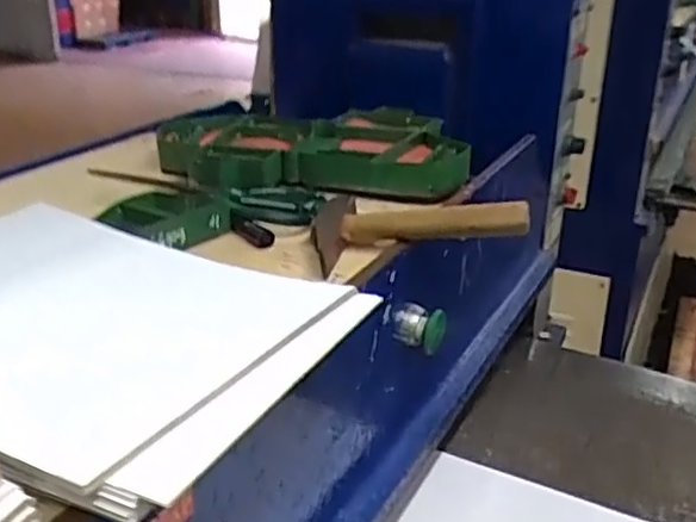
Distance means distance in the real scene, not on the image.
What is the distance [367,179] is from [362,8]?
33.1cm

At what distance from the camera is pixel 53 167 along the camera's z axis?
65.7 cm

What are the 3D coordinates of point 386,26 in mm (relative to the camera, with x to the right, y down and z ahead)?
(50, -301, 947)

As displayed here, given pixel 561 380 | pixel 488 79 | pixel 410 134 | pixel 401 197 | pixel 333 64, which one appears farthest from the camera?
pixel 488 79

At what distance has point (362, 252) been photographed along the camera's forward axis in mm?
579

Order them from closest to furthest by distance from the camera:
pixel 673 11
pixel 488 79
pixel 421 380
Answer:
1. pixel 421 380
2. pixel 488 79
3. pixel 673 11

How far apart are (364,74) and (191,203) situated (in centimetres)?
62.7

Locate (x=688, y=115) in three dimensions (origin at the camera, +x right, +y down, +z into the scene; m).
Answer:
(1.049, -0.450, 2.296)

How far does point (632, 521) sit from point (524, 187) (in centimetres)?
41.1

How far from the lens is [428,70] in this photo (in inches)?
46.02

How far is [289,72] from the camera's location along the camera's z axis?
124.8 cm

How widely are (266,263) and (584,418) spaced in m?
0.53

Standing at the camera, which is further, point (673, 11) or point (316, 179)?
point (673, 11)

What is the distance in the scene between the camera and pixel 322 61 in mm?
1148

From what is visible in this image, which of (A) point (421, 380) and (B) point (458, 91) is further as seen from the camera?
(B) point (458, 91)

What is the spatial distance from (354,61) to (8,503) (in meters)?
0.94

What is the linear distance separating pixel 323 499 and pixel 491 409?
403 millimetres

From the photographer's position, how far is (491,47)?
1.16 metres

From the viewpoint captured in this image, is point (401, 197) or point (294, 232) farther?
point (401, 197)

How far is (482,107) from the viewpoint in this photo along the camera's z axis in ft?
4.60

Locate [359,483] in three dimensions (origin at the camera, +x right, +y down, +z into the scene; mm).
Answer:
(9, 179, 592)

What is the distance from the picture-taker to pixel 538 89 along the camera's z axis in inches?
54.90

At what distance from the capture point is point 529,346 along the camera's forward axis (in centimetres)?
108.1
